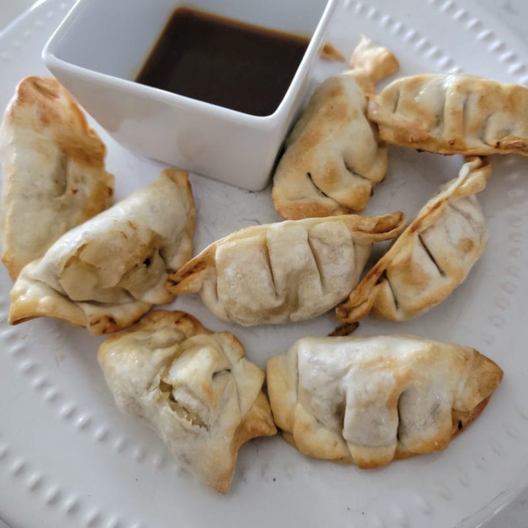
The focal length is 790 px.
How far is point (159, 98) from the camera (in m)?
0.241
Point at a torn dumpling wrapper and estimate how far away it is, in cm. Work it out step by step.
Position in the image: (112, 261)
Edges: (12, 323), (193, 203)
Size in the image = √((193 − 12)² + (323 − 203)²) = 217 px
Real size ≈ 7.2 cm
Distance from the camera = focal length × real size ÷ size in the image = 790 × 7.2 ÷ 217 = 26.2 cm
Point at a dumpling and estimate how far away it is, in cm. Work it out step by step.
Position in the image: (377, 395)
Edges: (270, 400), (495, 387)
Size in the image = √((495 − 270)² + (400 − 387)²) = 225 px
Real size ≈ 7.1 cm
Distance from the camera = focal length × real size ÷ size in the image = 790 × 7.1 ÷ 225 = 24.9 cm
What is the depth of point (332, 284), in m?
0.260
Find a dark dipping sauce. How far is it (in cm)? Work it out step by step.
Position in the image: (223, 62)
Edges: (150, 53), (296, 70)
Size in the image = √((296 − 150)² + (70 − 53)²) = 147 px
Real size ≈ 5.2 cm
Distance from the camera = focal length × real size ÷ size in the image = 790 × 5.2 ÷ 147 = 27.9 cm
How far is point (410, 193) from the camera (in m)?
0.287
